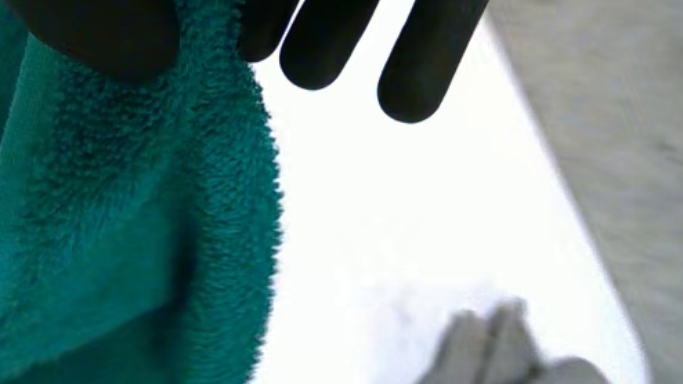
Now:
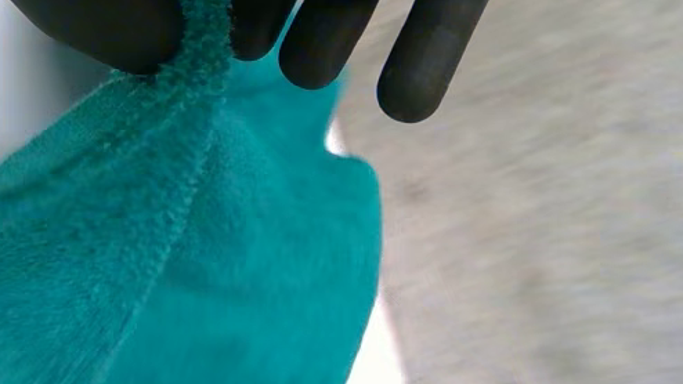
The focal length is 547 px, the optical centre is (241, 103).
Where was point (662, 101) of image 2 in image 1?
out of view
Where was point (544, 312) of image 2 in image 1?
out of view
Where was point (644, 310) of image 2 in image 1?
out of view
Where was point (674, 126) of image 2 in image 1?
out of view
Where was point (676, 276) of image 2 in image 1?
out of view
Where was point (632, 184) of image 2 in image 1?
out of view
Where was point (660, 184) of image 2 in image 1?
out of view
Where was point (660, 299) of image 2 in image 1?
out of view
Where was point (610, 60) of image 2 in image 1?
out of view
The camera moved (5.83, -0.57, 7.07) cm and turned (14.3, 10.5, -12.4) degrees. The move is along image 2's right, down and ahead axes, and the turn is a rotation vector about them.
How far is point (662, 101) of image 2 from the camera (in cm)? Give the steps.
In image 1: out of view, so can't triangulate
Estimated depth ~ 48.6 cm
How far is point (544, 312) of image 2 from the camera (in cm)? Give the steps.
In image 1: out of view, so can't triangulate
Estimated depth ~ 51.1 cm
